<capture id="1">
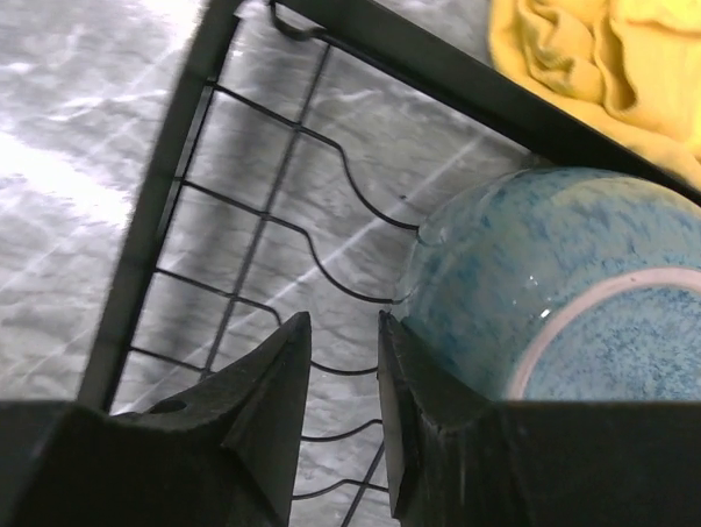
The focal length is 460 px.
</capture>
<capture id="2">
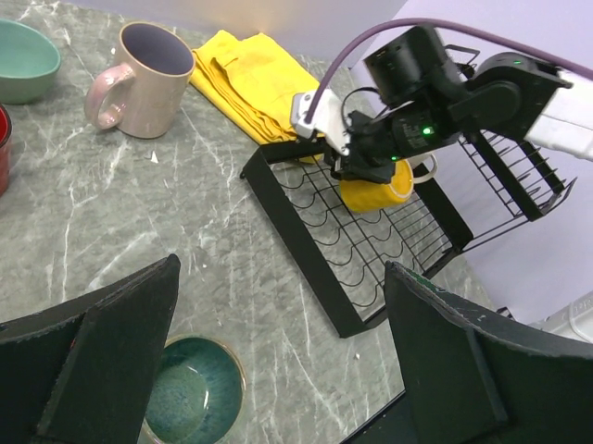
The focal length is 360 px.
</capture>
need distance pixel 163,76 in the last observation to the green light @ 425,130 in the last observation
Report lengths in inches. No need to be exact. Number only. 11
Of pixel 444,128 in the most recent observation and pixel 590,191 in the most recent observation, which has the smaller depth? pixel 444,128 in the most recent observation
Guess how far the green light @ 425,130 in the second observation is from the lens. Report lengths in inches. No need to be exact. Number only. 15
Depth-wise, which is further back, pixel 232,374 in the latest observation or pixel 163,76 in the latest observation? pixel 163,76 in the latest observation
